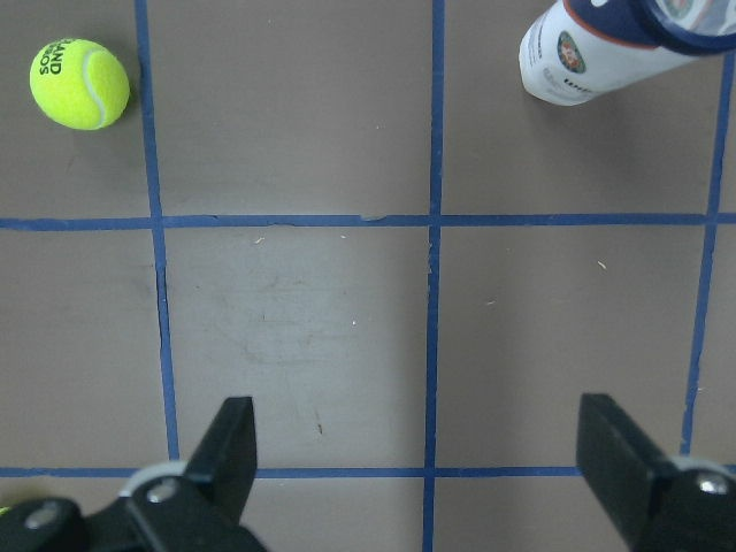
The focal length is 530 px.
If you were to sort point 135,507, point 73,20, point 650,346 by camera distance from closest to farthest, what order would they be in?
point 135,507, point 73,20, point 650,346

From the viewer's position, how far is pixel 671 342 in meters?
0.477

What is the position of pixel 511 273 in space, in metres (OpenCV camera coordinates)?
(0.122, -0.004, 0.466)

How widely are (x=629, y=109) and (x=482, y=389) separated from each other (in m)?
0.270

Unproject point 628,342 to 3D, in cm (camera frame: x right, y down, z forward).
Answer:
(23.0, 5.7, 47.7)

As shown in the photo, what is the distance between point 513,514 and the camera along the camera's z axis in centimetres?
50.4

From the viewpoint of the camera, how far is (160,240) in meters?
0.460

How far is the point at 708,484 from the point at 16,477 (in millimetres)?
579

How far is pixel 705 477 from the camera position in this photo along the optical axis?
100 mm

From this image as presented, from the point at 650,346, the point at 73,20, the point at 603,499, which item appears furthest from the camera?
the point at 650,346

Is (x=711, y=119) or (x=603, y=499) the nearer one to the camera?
(x=603, y=499)

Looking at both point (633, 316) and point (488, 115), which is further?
point (633, 316)

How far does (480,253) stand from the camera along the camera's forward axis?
0.463 m

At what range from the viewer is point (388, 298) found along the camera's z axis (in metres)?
0.469

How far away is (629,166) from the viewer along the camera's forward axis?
45.1 centimetres

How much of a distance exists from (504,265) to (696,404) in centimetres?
22.3

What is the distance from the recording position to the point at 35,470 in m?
0.495

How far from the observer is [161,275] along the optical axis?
0.465 meters

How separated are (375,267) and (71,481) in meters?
0.348

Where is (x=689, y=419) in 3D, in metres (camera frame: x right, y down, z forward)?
(0.293, 0.130, 0.489)

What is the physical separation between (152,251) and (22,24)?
0.208m

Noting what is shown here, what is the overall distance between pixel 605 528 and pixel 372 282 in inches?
12.82
